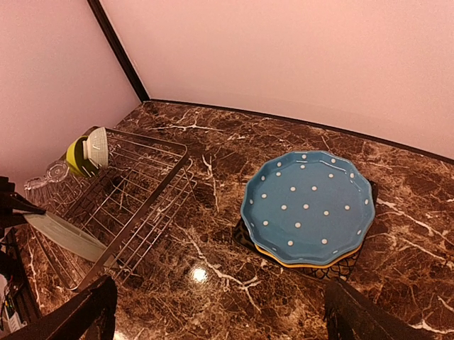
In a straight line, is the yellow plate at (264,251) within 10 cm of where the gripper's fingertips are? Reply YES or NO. NO.
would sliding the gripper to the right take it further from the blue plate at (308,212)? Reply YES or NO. NO.
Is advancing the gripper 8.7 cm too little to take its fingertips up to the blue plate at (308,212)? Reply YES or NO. YES.
